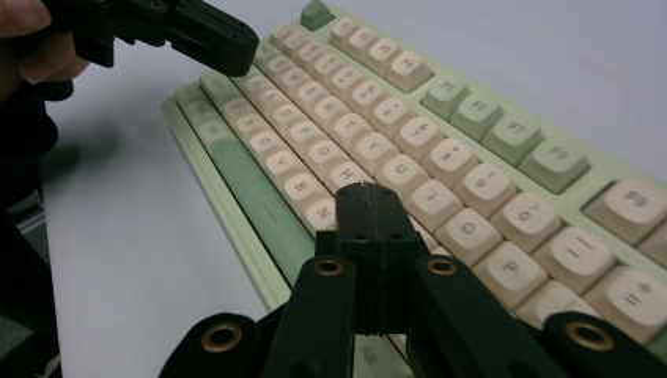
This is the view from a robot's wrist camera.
[INFO] Euclidean distance the point at column 170, row 16 to the point at column 389, row 350 (m): 0.170
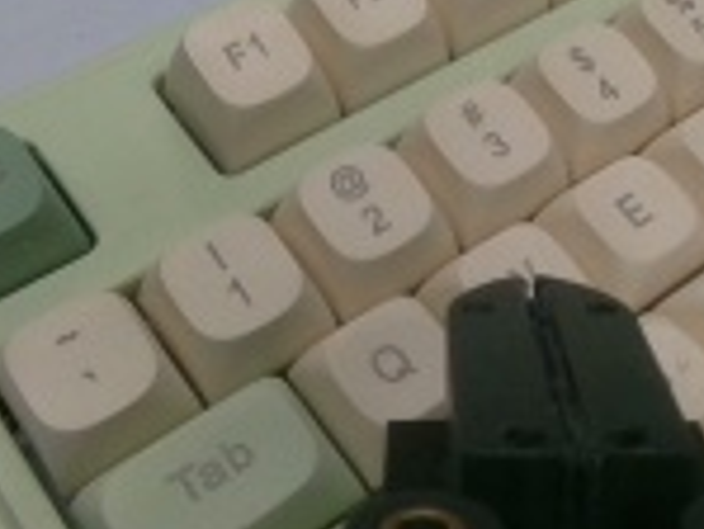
[INFO] Euclidean distance the point at column 592, row 16 to the point at column 611, row 422 (m): 0.090
